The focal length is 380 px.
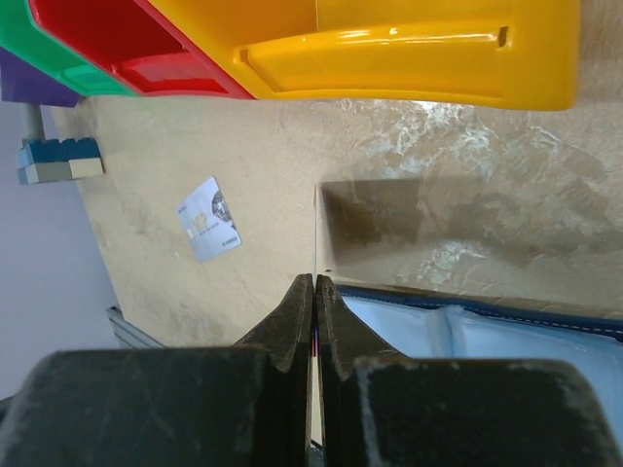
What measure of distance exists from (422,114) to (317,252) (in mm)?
101

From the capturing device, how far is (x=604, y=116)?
0.365ft

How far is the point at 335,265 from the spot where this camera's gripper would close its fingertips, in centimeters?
6.7

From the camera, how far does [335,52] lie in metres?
0.115

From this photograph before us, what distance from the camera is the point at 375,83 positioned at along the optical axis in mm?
120

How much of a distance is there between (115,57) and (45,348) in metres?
0.565

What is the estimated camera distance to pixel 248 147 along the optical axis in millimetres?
236

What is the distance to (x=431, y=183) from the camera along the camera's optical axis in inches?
6.19

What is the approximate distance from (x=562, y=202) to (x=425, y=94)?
0.060 meters

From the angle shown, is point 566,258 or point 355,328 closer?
point 355,328

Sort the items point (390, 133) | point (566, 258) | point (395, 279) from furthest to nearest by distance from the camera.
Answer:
point (395, 279)
point (390, 133)
point (566, 258)

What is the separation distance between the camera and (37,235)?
0.571 m

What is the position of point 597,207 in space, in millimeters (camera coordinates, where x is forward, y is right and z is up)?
(120, 88, 10)

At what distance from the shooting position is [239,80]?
15.3 centimetres

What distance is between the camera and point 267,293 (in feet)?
0.906

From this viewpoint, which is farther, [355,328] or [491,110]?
[491,110]

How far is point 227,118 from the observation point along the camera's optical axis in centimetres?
24.1

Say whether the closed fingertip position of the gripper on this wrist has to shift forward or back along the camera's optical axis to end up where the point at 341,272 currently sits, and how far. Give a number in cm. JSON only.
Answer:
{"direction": "forward", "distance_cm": 6.4}

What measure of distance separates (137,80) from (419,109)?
0.559 feet

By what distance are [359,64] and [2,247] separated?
0.636 metres

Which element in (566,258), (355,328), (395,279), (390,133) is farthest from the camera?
(395,279)

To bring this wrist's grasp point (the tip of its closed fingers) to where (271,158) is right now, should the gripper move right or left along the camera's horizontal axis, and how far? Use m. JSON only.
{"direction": "left", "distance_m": 0.027}

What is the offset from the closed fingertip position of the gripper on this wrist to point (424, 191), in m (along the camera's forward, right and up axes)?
(0.011, 0.046, 0.038)

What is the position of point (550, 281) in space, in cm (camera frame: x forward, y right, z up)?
(13.7, 8.3, -1.5)

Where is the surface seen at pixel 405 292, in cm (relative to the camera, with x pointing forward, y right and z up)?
(18.6, 4.2, -2.6)

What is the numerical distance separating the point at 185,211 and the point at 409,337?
0.226m
